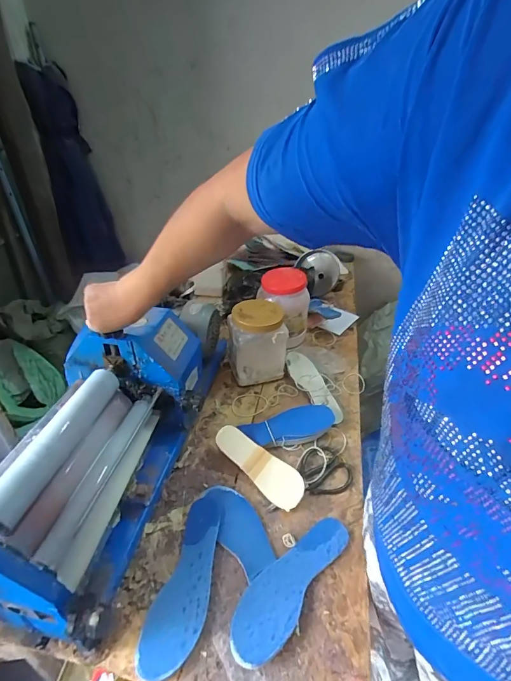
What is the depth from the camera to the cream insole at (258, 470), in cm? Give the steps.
Opposite edges: (223, 426), (299, 502)
Physical size parallel to the image plane ≈ 20.0 cm
Apparent size = √((299 - 223)² + (502 - 426)²) = 107 px
Focal length ≈ 360 px
Distance = focal length · physical size / apparent size = 360 · 20.0 / 107 = 67.3 cm
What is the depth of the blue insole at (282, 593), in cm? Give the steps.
Opposite edges: (331, 517), (241, 666)
Physical size parallel to the image plane ≈ 25.3 cm
Apparent size = √((331 - 241)² + (666 - 517)²) = 174 px
Distance = focal length · physical size / apparent size = 360 · 25.3 / 174 = 52.3 cm
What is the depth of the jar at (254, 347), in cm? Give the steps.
Opposite edges: (257, 298), (257, 385)
Physical size parallel to the image plane ≈ 20.9 cm
Apparent size = 385 - 298 = 87 px
Distance = focal length · physical size / apparent size = 360 · 20.9 / 87 = 86.5 cm
